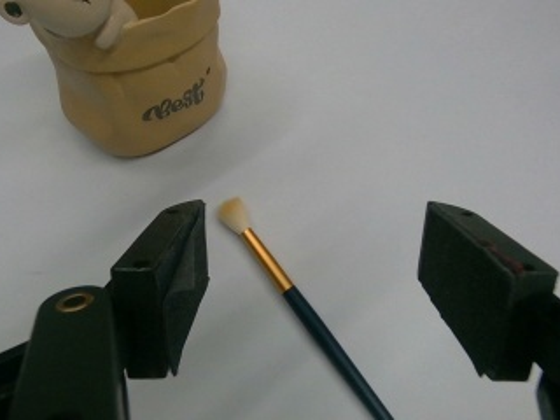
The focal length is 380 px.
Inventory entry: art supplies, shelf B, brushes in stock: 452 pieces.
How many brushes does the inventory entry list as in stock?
452 pieces

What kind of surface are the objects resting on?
A plain white surface.

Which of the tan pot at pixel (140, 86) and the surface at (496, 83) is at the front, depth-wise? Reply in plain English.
Should be the tan pot at pixel (140, 86).

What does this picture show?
A paintbrush with a dark handle lies on a white surface between two black gripper fingers, with a tan pot decorated with an animal figure behind it.

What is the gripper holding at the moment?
Nothing; its jaws are open.

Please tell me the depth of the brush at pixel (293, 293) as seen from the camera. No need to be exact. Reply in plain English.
I'd say 175 mm.

